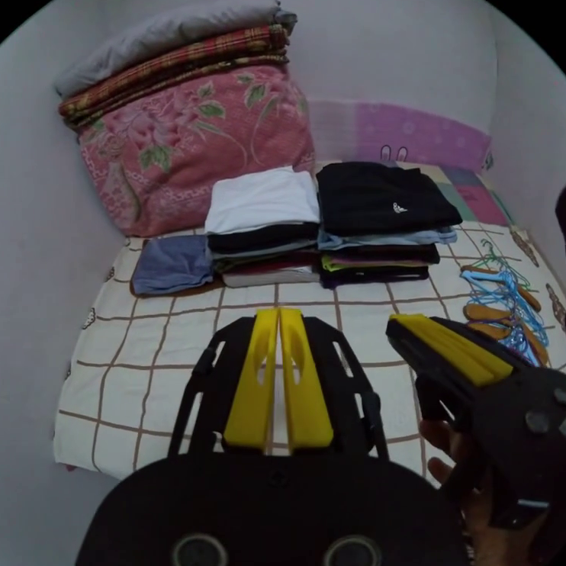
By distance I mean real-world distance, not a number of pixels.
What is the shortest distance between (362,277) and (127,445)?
128.1 centimetres

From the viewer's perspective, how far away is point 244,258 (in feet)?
2.882

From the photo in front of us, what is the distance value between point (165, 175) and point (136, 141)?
0.262 m

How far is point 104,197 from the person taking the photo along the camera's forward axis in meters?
1.033

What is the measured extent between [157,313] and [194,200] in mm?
686

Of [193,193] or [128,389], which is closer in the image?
[128,389]

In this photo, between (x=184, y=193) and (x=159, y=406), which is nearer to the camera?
(x=159, y=406)

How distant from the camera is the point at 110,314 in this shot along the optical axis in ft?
3.188

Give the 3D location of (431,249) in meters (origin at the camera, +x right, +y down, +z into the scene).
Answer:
(0.682, -0.171, 0.863)

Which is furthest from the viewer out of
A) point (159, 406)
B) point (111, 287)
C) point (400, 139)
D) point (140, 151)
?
point (400, 139)

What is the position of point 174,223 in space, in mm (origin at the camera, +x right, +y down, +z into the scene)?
(-691, -404, 1263)

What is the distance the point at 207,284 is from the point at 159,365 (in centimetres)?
46.7

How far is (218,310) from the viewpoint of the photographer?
0.963 meters

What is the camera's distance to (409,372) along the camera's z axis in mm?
731

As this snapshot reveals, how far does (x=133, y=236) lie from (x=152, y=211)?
1.168ft

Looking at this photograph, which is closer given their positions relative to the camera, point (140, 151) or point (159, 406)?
point (159, 406)

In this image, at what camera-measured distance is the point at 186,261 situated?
1082 millimetres

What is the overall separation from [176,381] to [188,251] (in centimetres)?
70.6

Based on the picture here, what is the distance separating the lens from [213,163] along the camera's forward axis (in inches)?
40.84

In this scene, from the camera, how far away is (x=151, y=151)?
2.996 feet

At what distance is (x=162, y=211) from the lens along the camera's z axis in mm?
1194

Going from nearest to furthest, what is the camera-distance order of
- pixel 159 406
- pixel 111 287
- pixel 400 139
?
pixel 159 406 → pixel 111 287 → pixel 400 139

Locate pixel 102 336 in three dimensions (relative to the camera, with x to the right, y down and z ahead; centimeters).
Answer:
(-97.7, 25.6, 88.4)
